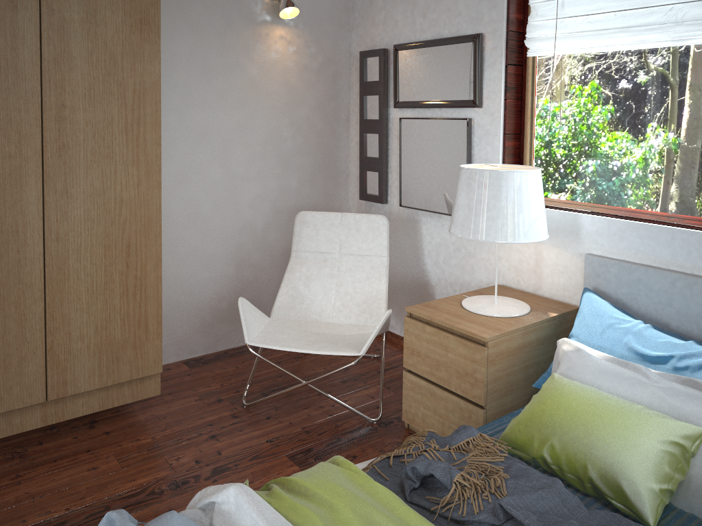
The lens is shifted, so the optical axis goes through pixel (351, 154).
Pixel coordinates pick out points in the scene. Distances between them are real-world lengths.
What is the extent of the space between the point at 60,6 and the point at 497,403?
2158 millimetres

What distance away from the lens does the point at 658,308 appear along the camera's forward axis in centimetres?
224

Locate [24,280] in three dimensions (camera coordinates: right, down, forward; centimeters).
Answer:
(-118, 45, 215)

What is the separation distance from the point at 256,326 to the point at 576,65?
6.09ft

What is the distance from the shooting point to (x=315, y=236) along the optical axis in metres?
3.13

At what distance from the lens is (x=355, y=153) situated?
3.74 meters

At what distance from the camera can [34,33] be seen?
83.8 inches

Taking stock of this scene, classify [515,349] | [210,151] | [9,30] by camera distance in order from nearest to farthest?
1. [9,30]
2. [515,349]
3. [210,151]

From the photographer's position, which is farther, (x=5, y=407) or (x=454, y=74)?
(x=454, y=74)

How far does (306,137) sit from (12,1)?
180 centimetres

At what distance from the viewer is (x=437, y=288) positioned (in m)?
3.20

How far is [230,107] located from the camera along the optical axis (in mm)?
3258

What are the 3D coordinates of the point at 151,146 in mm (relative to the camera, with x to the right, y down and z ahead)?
(-801, -31, 2407)

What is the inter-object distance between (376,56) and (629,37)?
1432mm

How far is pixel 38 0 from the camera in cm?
213

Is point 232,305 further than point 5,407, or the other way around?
point 232,305

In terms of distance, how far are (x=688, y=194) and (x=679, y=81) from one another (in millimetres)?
438

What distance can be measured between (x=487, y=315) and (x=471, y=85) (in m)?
1.13

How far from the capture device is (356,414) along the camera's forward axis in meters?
2.54

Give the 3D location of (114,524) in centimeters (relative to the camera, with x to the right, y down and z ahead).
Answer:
(-54, 84, 136)

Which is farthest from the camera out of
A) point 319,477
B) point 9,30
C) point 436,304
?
point 436,304

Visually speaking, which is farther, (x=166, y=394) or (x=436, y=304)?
(x=166, y=394)

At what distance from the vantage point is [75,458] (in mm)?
2251
